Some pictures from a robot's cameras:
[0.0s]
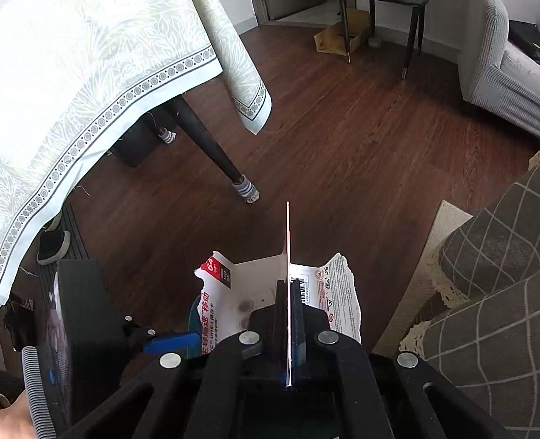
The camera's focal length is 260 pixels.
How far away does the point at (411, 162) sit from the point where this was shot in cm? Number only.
70.9
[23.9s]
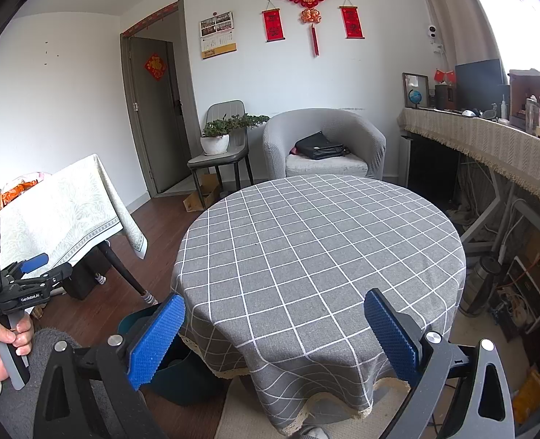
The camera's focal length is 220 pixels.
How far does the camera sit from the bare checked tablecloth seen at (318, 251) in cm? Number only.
29.9
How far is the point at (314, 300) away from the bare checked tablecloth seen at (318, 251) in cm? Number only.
8.8
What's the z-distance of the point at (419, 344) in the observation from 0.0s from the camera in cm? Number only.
17.2
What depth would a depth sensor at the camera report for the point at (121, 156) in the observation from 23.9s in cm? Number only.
190.6
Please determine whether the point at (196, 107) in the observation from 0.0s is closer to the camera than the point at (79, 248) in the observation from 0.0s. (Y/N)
N
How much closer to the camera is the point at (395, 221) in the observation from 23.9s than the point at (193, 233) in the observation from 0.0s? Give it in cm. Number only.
41.4
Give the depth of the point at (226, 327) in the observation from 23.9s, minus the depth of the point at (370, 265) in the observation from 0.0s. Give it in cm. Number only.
-37.9
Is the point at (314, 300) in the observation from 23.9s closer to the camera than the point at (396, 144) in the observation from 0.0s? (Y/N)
Y
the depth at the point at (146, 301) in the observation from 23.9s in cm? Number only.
87.5
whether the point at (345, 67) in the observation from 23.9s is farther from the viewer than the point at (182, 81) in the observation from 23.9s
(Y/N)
N
